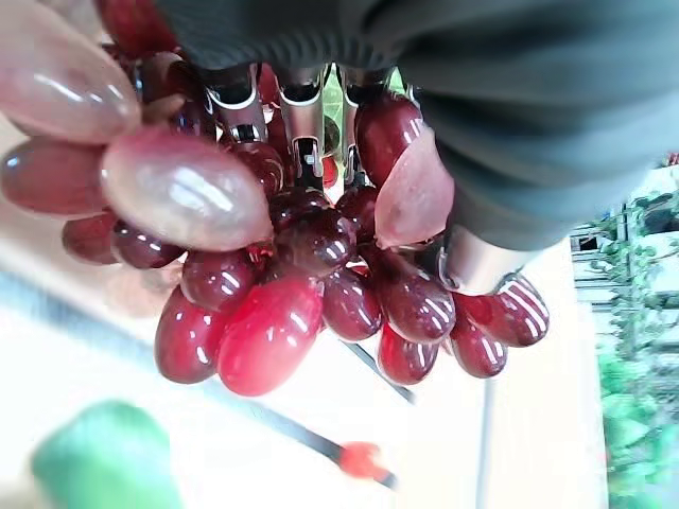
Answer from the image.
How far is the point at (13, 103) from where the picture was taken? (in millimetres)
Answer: Approximately 66 mm.
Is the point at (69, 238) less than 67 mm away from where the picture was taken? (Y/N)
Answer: N
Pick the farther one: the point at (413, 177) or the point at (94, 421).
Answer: It would be the point at (94, 421).
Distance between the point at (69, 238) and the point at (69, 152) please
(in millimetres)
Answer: Just about 34 mm.
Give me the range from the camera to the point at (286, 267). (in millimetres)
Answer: Close to 91 mm.
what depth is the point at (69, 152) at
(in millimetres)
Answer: I'd say 77 mm.
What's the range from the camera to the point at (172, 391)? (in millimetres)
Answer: About 179 mm from the camera.
